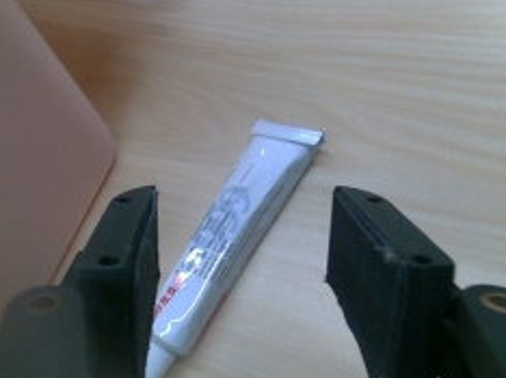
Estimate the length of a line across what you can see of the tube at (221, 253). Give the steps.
Actual size ≈ 2.5 cm
Endpoints: (192, 237), (245, 267)
Size in pixels = √((245 − 192)² + (267 − 237)²) = 61 px
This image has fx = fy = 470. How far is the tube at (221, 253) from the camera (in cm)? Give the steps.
Depth = focal length × actual size ÷ size in pixels = 470 × 2.5 ÷ 61 = 19.3 cm
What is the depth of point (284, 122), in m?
0.225
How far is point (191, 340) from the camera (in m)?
0.181
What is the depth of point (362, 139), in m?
0.210
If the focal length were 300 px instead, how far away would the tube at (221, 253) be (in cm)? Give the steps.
Depth = focal length × actual size ÷ size in pixels = 300 × 2.5 ÷ 61 = 12.3 cm
